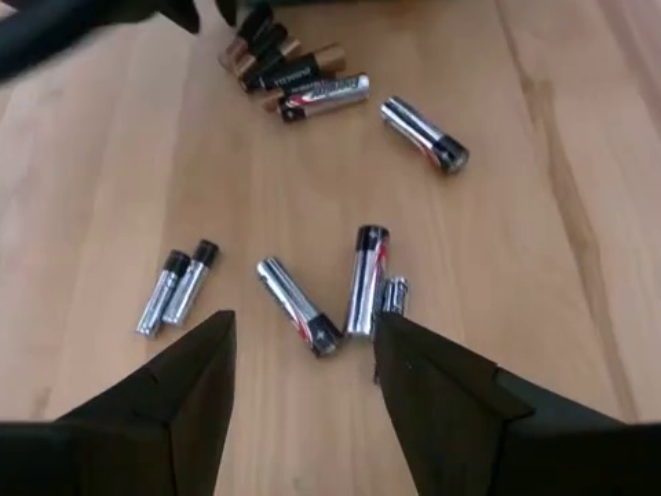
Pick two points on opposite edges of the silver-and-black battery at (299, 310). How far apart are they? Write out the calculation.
True size ~ 5.1 cm
Opposite edges: (258, 263), (334, 350)
Size in pixels = sqrt((334 - 258)**2 + (350 - 263)**2) = 116 px
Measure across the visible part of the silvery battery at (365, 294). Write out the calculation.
True size ~ 4.8 cm
Opposite edges: (360, 336), (375, 227)
Size in pixels = sqrt((375 - 360)**2 + (336 - 227)**2) = 110 px
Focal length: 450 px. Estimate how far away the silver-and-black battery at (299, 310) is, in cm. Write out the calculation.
Depth = focal length * true size / size in pixels = 450 * 5.1 / 116 = 19.8 cm
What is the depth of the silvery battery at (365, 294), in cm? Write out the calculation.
Depth = focal length * true size / size in pixels = 450 * 4.8 / 110 = 19.6 cm
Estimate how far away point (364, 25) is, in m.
0.267
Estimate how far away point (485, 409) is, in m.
0.062
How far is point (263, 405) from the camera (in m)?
0.184
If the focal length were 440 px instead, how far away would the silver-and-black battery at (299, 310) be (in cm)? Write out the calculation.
Depth = focal length * true size / size in pixels = 440 * 5.1 / 116 = 19.3 cm
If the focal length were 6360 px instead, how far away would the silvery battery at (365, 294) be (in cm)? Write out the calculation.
Depth = focal length * true size / size in pixels = 6360 * 4.8 / 110 = 277.5 cm
